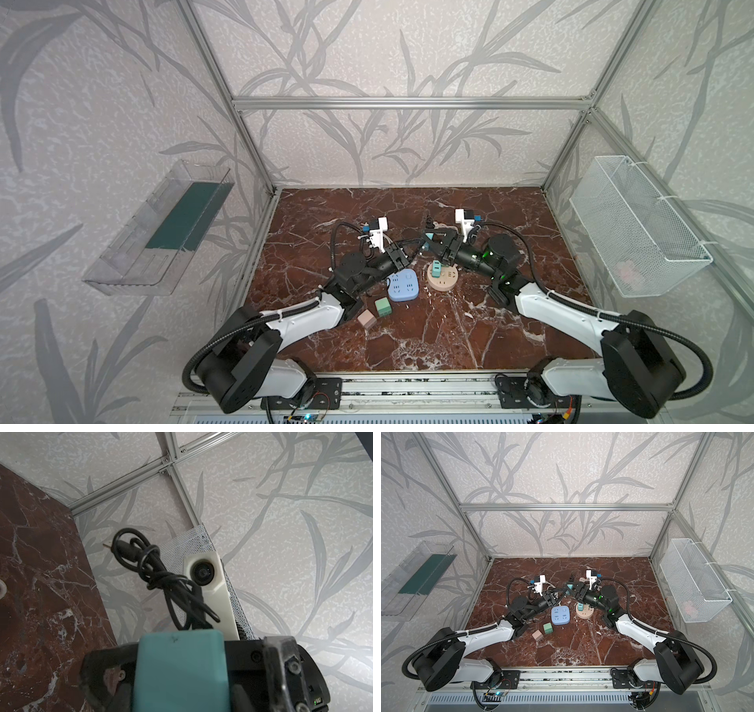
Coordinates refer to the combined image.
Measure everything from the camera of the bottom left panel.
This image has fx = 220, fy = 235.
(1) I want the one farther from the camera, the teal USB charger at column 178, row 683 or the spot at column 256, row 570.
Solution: That would be the spot at column 256, row 570.
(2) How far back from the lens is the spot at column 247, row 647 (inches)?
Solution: Roughly 6.2 in from the viewpoint.
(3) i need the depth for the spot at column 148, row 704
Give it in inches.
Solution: About 3.3 in from the camera.
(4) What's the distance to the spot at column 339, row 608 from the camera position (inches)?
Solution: Maybe 26.1 in.
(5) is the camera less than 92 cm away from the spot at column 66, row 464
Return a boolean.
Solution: true
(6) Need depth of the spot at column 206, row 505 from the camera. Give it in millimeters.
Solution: 742 mm or so.
